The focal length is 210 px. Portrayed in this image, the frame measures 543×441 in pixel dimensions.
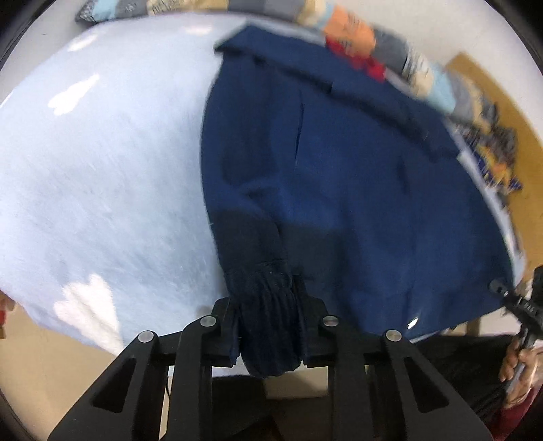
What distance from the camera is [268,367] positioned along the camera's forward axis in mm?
81

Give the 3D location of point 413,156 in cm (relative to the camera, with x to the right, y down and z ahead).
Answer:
(21.3, -10.4, 24.4)

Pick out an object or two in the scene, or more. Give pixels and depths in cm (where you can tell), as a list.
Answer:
- light blue bed (102, 170): 13.5 cm
- patterned pillow (400, 58)
- blue jacket (356, 190): 17.5 cm

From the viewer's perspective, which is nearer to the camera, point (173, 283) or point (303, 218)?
point (173, 283)

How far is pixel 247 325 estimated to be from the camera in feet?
0.275

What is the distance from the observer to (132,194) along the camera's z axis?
0.137m

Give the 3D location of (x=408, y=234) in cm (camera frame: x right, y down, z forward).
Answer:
(14.1, 0.8, 17.9)

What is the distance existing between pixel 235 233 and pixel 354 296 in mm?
107

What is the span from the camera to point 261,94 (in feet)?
0.582

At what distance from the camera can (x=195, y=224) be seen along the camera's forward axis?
147 millimetres

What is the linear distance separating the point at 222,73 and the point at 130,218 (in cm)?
17.9

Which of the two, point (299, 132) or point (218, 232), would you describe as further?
point (299, 132)

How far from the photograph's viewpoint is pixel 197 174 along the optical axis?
6.37 inches

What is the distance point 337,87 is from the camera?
23.8cm

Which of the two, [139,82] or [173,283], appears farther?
[139,82]

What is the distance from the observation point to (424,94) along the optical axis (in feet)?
1.608

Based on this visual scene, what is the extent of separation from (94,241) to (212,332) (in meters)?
0.128

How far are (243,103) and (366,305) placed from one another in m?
0.206
